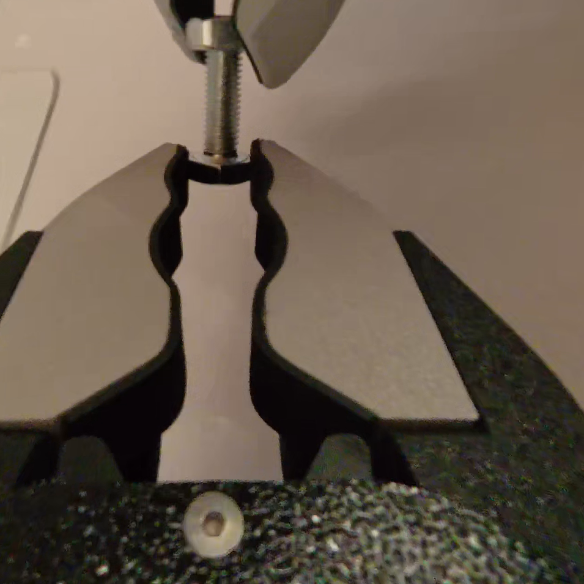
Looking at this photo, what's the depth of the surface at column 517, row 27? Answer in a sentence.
The camera is separated from the surface at column 517, row 27 by 162 mm.
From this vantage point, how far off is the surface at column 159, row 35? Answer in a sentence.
Relative to the camera, the surface at column 159, row 35 sits at a depth of 267 mm.
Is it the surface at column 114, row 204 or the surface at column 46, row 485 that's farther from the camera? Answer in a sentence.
Between the surface at column 114, row 204 and the surface at column 46, row 485, the one lying at greater depth is the surface at column 114, row 204.
